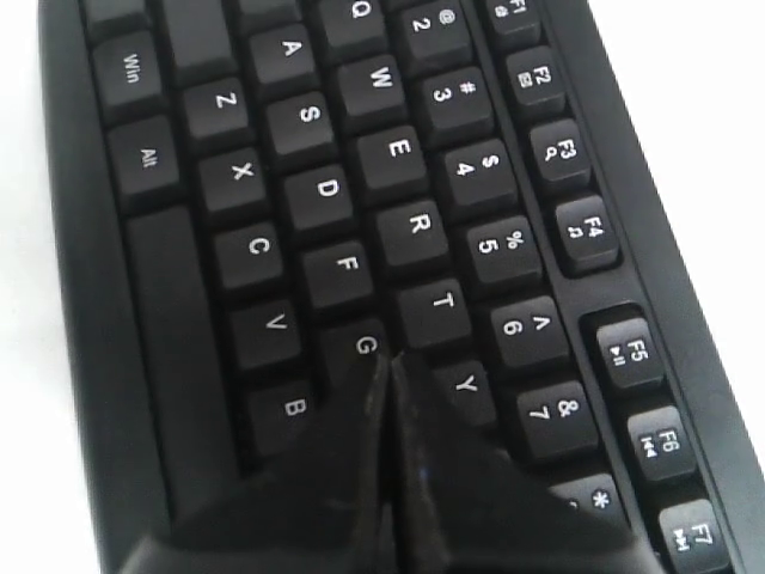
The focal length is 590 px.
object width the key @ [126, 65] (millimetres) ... 16
